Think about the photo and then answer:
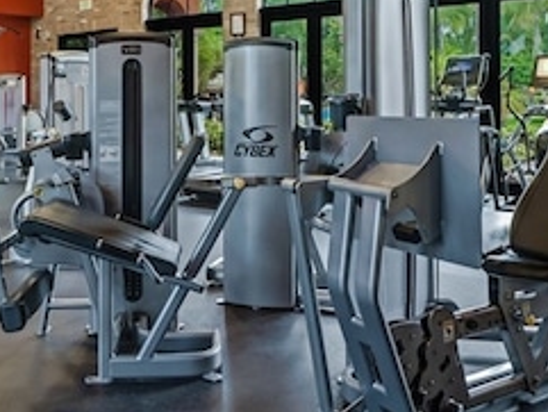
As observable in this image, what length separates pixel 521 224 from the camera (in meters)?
3.17

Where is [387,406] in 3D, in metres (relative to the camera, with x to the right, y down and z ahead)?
(0.38, 0.67, 2.73)

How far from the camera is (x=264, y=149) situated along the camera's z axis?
4.30m

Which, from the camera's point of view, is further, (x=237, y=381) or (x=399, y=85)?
(x=399, y=85)

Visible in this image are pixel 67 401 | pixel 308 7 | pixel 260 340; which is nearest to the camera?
pixel 67 401

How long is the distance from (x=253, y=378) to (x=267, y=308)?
44.0 inches

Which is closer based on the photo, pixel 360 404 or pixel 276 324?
pixel 360 404

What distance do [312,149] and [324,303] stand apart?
102cm

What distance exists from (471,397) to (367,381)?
0.40 metres

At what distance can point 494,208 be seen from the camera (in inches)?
298

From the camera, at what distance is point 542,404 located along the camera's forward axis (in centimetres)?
316

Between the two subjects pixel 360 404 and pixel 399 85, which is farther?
pixel 399 85

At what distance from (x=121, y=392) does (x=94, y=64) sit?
5.03 ft

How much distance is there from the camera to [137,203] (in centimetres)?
371

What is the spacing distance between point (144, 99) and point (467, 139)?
1.76 m

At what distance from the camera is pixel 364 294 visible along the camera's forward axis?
2.54 m

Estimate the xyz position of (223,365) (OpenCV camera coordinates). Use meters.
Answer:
(-0.24, 0.71, 3.54)

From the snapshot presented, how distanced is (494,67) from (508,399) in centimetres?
615

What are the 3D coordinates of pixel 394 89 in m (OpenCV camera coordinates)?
(0.63, -0.62, 3.97)

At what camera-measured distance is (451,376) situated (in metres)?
2.80

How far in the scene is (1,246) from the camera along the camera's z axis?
3.20 m

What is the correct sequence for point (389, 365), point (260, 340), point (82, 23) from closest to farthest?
point (389, 365)
point (260, 340)
point (82, 23)

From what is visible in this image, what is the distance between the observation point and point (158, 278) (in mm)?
2984
